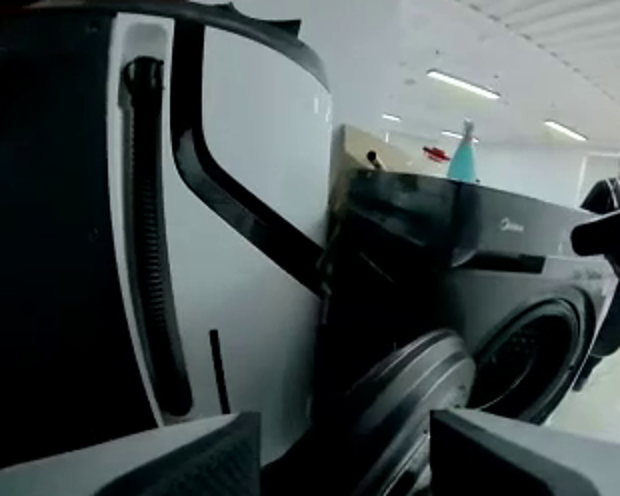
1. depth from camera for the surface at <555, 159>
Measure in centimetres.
It's 509.2 centimetres away.
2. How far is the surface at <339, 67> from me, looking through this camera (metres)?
About 1.627 metres.
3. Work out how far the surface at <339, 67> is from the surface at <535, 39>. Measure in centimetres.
That's roughly 255.1 centimetres.
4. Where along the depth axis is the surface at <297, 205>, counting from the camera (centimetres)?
48.5 centimetres, roughly.
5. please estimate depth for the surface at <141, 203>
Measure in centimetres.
I'd say 36.1 centimetres.
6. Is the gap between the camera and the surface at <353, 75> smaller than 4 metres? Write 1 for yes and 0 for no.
1
